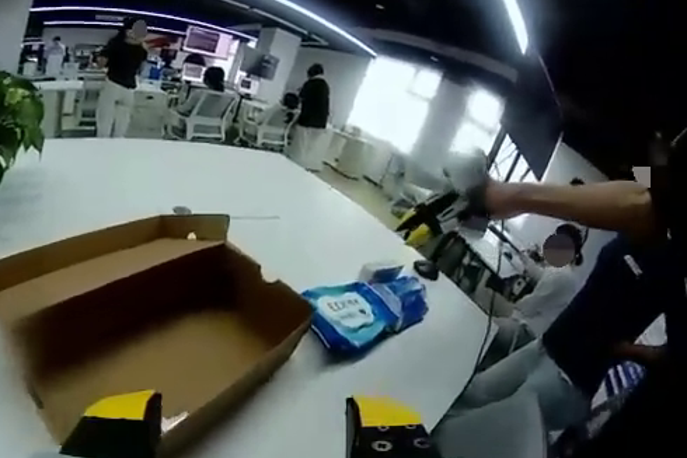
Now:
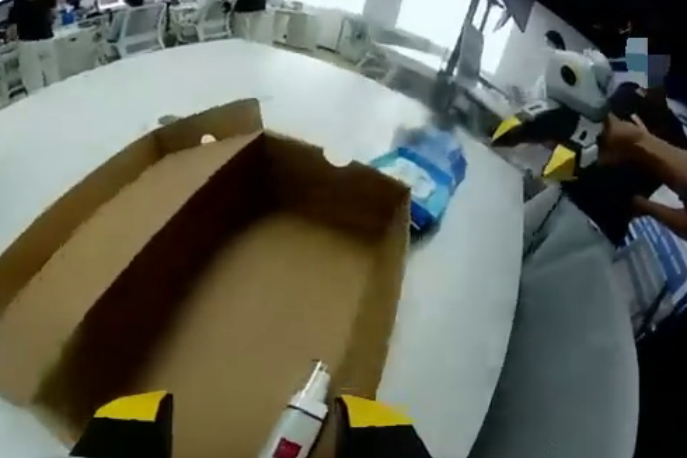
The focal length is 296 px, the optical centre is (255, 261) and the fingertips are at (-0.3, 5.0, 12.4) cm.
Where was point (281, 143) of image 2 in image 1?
[234, 254]
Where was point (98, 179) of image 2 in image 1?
[110, 234]
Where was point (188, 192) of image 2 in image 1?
[150, 264]
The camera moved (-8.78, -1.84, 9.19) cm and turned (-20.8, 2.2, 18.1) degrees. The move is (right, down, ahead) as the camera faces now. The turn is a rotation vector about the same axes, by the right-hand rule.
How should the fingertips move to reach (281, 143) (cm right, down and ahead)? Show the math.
In image 1: (234, 254)
Lens distortion: small
With the camera's turn undone = (234, 254) rotated by (20.8, -2.2, -18.1) degrees = (202, 152)
Parallax in x = 202 − 281 = -79 px
Pixels from centre = 202 − 255 = -53 px
Depth = (focal length × move right − pixels from centre × move ahead) ÷ parallax = (296 × (-8.78) − (-53) × 9.19) ÷ (-79) = (-2598.88 − (-487.07)) ÷ (-79) = -2111.81 ÷ (-79) = 26.7 cm
Right of the camera ≈ 2.5 cm
Down from the camera ≈ -11.3 cm
Offset = (right, down, depth) − fingertips = (2.5, -11.3, 26.7) − (-0.3, 5.0, 12.4) = (2.8, -16.3, 14.3) cm
Is that point where the fingertips would close? no
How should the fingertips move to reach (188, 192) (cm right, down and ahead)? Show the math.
In image 1: (150, 264)
Lens distortion: small
With the camera's turn undone = (150, 264) rotated by (20.8, -2.2, -18.1) degrees = (121, 191)
Parallax in x = 121 − 188 = -67 px
Pixels from centre = 121 − 255 = -134 px
Depth = (focal length × move right − pixels from centre × move ahead) ÷ parallax = (296 × (-8.78) − (-134) × 9.19) ÷ (-67) = (-2598.88 − (-1231.46)) ÷ (-67) = -1367.42 ÷ (-67) = 20.4 cm
Right of the camera ≈ -4.8 cm
Down from the camera ≈ -4.9 cm
Offset = (right, down, depth) − fingertips = (-4.8, -4.9, 20.4) − (-0.3, 5.0, 12.4) = (-4.5, -9.9, 8.0) cm
Is that point where the fingertips would close? no
